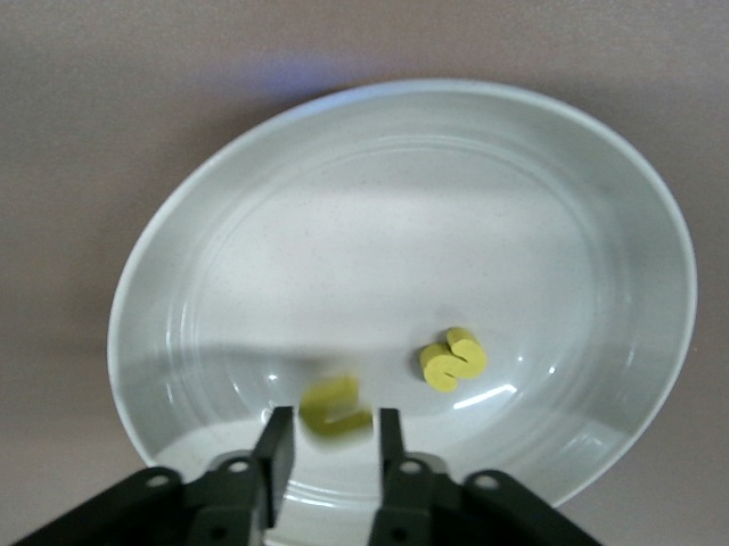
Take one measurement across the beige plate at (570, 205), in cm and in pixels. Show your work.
Actual size ≈ 18.1 cm
Edges: (126, 265), (695, 307)
Size in the image = √((695 - 126)² + (307 - 265)²) = 571 px
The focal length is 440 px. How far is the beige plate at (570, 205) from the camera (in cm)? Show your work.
Distance = focal length × actual size / size in the image = 440 × 18.1 / 571 = 13.9 cm
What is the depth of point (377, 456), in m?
0.20
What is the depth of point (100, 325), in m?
0.16
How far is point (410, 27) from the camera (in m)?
0.12
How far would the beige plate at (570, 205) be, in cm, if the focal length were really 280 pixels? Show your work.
Distance = focal length × actual size / size in the image = 280 × 18.1 / 571 = 8.9 cm
